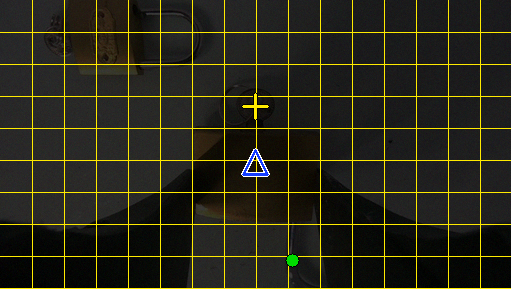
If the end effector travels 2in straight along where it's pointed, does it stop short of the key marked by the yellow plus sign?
no

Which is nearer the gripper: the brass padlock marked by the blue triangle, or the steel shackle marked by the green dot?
brass padlock

